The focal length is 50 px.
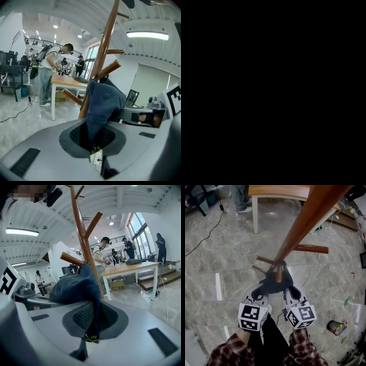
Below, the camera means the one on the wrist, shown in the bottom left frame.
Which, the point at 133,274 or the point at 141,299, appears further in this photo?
the point at 133,274

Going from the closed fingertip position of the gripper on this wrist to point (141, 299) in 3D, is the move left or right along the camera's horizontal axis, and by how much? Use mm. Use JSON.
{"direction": "right", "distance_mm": 1091}

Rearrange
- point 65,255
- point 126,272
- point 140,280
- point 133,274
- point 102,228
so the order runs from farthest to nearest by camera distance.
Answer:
1. point 102,228
2. point 133,274
3. point 140,280
4. point 126,272
5. point 65,255

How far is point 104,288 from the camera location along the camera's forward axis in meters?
1.45

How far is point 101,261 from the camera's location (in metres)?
1.26

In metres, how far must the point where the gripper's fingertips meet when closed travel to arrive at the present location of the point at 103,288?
1.41

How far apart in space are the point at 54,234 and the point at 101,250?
8.488 feet

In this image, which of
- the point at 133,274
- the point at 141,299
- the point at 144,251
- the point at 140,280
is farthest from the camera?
the point at 144,251

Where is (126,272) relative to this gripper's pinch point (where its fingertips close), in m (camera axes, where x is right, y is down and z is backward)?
(0.525, -0.094, -0.587)

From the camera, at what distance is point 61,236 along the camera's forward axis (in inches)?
82.00

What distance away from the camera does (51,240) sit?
2.38 meters

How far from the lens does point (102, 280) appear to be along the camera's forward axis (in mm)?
1391

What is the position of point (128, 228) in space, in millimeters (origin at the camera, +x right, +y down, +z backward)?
(3917, -5095, -3654)

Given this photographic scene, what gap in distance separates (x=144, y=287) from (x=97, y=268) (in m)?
1.37

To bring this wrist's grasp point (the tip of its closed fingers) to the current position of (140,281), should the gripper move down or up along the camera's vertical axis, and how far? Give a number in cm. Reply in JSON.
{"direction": "down", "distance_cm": 14.9}

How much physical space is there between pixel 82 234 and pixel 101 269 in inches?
47.97

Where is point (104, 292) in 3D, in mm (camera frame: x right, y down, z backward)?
(391, 492, -1448)

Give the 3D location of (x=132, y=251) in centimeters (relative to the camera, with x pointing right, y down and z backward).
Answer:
(189.5, -111.0, -190.1)

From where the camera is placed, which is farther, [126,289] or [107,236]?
[107,236]

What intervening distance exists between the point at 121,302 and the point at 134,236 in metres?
6.09

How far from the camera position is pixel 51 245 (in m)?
2.43

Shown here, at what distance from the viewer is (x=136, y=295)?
0.99m

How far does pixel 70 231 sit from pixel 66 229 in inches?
9.40

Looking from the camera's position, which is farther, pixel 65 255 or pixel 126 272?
pixel 126 272

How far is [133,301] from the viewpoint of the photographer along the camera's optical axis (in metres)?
0.89

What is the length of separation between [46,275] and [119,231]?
9.89 meters

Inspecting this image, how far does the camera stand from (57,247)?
8.982 ft
